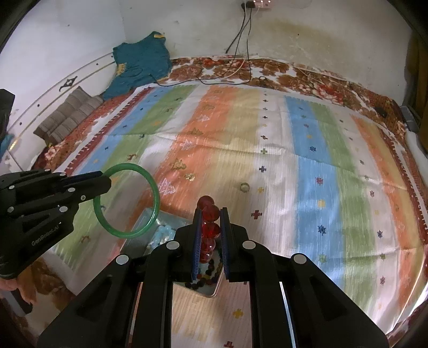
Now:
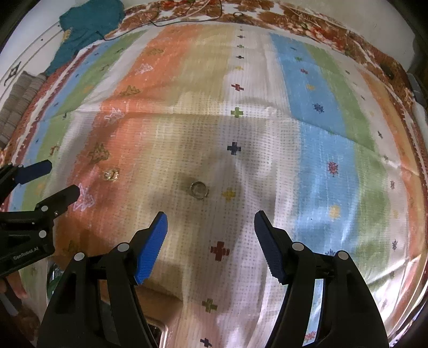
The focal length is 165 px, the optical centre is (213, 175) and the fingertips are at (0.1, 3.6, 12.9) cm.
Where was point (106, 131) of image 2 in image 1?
[182, 152]
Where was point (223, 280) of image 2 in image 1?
[259, 229]
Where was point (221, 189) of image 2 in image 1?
[256, 187]
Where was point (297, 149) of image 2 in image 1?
[296, 170]
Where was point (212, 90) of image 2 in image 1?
[250, 138]
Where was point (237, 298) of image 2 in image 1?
[266, 240]
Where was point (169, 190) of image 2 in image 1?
[227, 187]
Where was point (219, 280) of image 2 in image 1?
[256, 229]
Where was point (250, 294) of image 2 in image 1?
[273, 239]
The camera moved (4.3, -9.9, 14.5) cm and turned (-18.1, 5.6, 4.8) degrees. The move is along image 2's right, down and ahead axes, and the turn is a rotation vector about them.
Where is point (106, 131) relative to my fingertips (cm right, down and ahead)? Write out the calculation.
Same point in image 1: (182, 152)
Lens distortion: too large to triangulate
Depth by eye ≈ 20.7 cm
Right of the camera ≈ -16.4 cm
Down from the camera ≈ -6.7 cm
From the fingertips = (right, down, depth) - fingertips = (-16.4, -6.7, 20.7) - (0.1, 3.6, 12.9) = (-16.5, -10.3, 7.8) cm
Would the fingertips close on that exact spot? no
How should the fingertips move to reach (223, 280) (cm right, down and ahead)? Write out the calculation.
Same point in image 1: (259, 229)
Lens distortion: too large to triangulate
Depth by eye ≈ 13.4 cm
Right of the camera ≈ 1.0 cm
Down from the camera ≈ 10.1 cm
From the fingertips = (right, down, depth) - fingertips = (1.0, 10.1, 13.4) - (0.1, 3.6, 12.9) = (0.9, 6.5, 0.5) cm
Would the fingertips close on that exact spot? no
